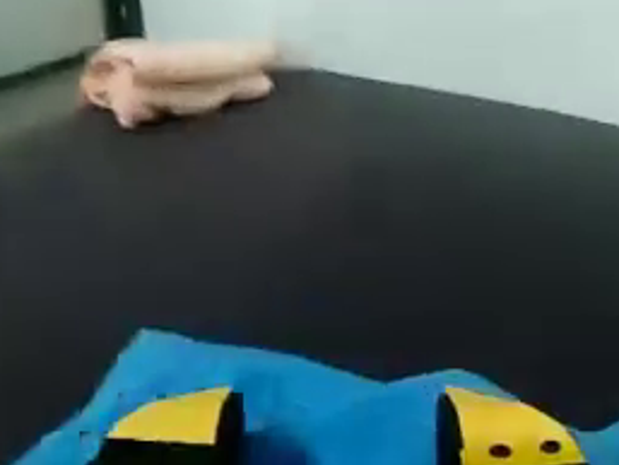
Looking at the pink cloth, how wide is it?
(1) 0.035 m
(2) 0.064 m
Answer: 2
